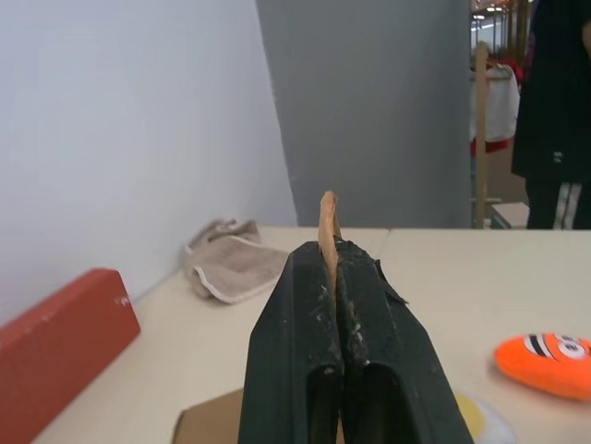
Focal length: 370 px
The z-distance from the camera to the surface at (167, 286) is 684 mm.
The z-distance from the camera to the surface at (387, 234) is 696 mm.
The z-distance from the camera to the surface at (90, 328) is 483 mm.
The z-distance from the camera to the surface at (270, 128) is 965 mm.
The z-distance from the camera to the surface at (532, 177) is 922 mm.
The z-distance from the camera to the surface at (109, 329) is 510 mm.
